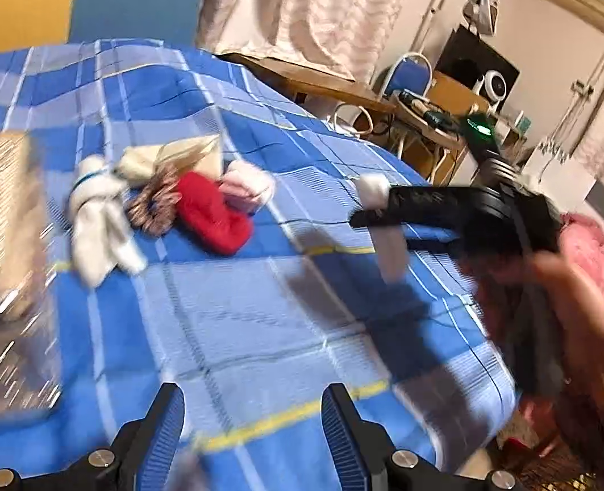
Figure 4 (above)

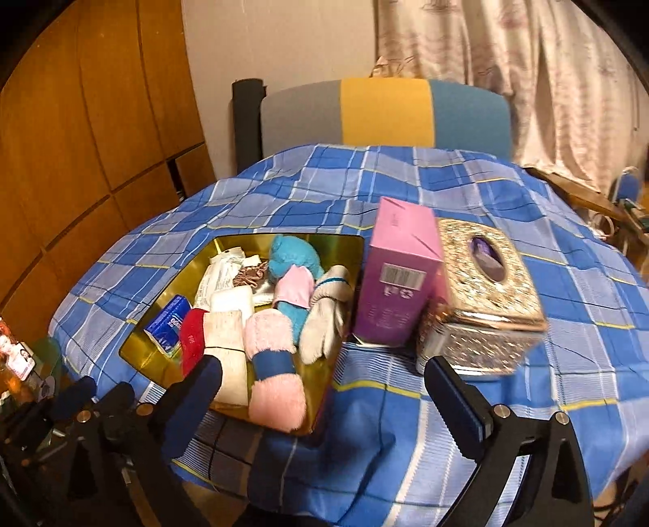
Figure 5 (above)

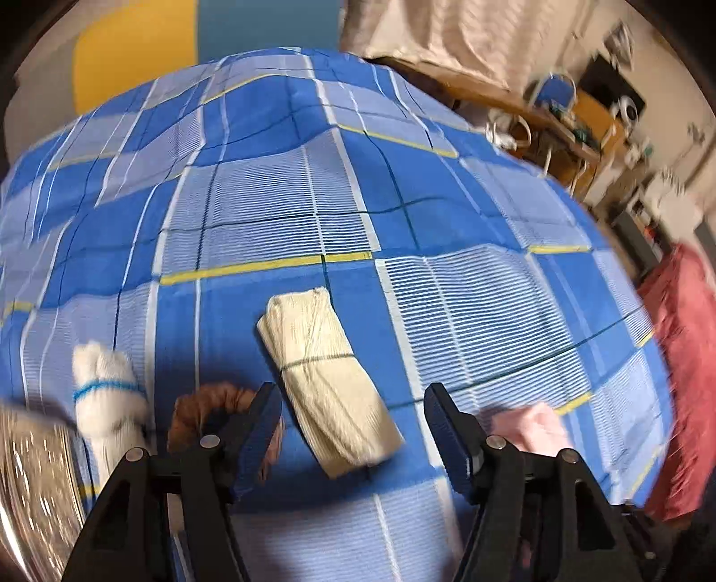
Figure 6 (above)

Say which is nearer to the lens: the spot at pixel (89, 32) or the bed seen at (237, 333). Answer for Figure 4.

the bed seen at (237, 333)

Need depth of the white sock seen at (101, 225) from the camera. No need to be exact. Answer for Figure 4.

233 millimeters

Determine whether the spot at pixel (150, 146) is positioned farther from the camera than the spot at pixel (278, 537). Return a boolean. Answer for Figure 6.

true

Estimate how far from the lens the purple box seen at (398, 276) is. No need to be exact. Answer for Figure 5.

195 millimeters

